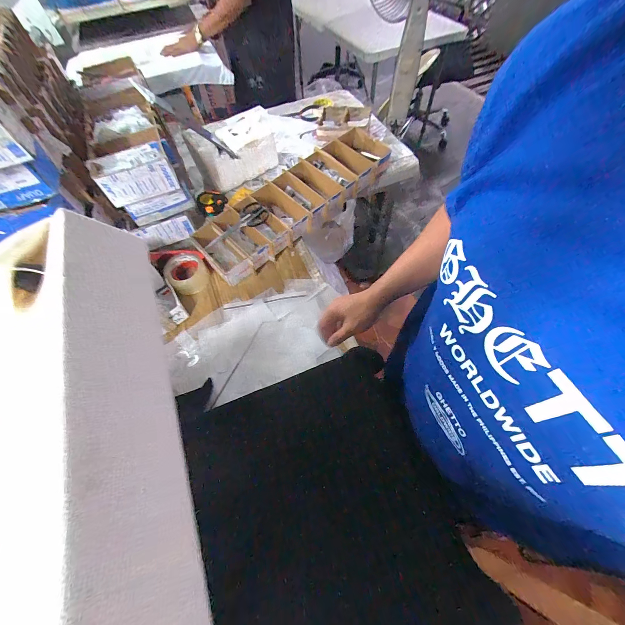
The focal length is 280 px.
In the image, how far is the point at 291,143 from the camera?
108.3 centimetres

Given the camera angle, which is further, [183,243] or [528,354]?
[183,243]

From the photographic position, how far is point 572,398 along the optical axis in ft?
0.58

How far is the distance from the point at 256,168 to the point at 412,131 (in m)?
1.82

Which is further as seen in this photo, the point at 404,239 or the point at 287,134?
the point at 404,239

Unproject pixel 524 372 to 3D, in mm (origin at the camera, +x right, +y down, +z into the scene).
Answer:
(154, 44, 203)

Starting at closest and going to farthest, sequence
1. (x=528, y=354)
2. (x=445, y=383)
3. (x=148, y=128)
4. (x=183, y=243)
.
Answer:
1. (x=528, y=354)
2. (x=445, y=383)
3. (x=148, y=128)
4. (x=183, y=243)

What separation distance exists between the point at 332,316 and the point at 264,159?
69.5 cm

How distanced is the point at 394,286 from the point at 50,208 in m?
0.68

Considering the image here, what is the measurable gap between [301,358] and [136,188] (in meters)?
0.54

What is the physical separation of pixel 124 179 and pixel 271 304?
0.42 m

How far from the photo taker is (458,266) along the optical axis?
24.4cm

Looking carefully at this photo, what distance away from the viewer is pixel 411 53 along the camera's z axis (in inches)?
38.22

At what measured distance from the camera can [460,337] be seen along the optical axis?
259 mm

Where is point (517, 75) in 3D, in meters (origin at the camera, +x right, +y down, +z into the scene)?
(0.171, -0.198, 0.234)

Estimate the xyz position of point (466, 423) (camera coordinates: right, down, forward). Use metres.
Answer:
(0.156, 0.113, 0.285)

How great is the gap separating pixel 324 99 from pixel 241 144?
505 mm

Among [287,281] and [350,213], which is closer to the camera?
[287,281]

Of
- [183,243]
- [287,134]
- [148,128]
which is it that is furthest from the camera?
[287,134]

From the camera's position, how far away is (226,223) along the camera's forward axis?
0.77 m

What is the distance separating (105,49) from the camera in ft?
4.65

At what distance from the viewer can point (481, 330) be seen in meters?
0.23

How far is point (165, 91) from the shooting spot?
1164 mm
